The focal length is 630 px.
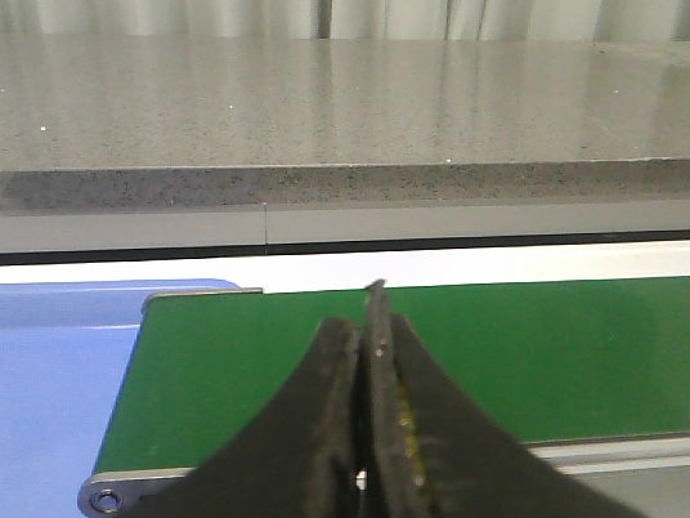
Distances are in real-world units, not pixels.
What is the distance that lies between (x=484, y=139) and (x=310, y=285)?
24.1cm

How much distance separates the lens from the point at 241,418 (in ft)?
1.121

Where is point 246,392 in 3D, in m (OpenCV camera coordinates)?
(-0.054, 0.073, 0.359)

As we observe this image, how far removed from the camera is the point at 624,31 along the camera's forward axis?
1183 mm

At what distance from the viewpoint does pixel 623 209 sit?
63.4 centimetres

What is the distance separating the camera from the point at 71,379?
0.459 metres

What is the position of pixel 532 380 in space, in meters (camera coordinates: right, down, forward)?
(0.108, 0.070, 0.369)

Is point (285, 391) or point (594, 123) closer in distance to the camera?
point (285, 391)

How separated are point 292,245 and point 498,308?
25.5 cm

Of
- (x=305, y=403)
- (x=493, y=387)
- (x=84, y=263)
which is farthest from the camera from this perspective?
(x=84, y=263)

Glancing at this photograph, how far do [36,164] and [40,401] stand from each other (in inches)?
9.00

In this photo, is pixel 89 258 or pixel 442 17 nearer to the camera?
pixel 89 258

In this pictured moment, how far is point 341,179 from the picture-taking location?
1.929 ft

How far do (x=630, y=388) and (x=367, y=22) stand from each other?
91.8 cm

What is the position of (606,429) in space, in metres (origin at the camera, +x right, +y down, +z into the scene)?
(0.137, 0.089, 0.337)

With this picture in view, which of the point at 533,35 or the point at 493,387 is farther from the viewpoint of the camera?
the point at 533,35

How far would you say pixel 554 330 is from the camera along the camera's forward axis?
1.340ft

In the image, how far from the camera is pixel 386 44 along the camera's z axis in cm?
108.5

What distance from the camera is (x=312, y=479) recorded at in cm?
6.7

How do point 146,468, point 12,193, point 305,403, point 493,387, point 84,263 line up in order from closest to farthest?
point 305,403, point 146,468, point 493,387, point 12,193, point 84,263

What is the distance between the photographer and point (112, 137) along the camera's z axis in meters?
0.635

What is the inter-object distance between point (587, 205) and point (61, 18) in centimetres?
91.4

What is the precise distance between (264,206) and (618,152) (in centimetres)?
35.2
